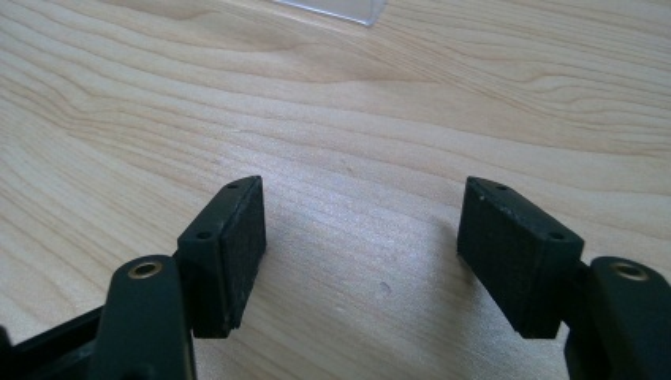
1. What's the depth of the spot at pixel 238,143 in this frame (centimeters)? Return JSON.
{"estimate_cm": 12.4}
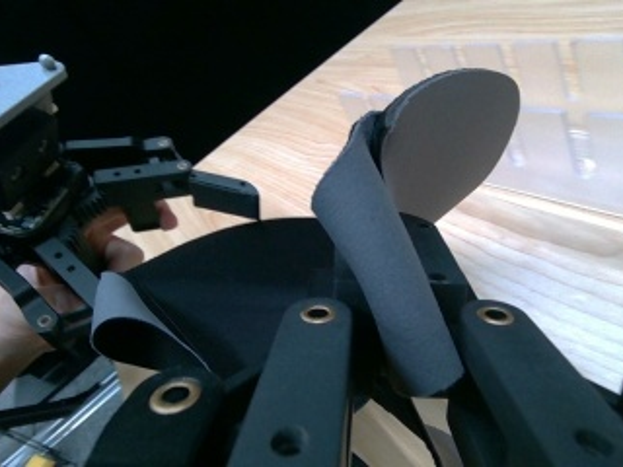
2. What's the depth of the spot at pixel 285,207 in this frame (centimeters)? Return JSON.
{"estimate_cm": 38.2}
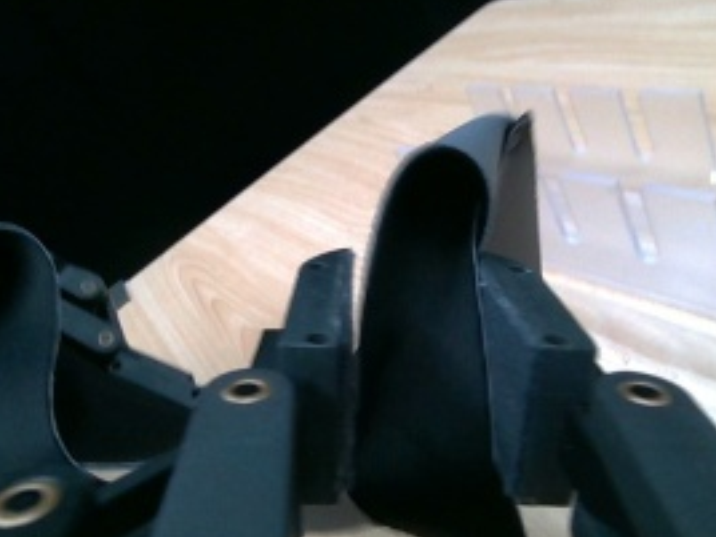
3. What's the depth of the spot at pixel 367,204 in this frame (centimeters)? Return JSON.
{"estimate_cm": 44.4}
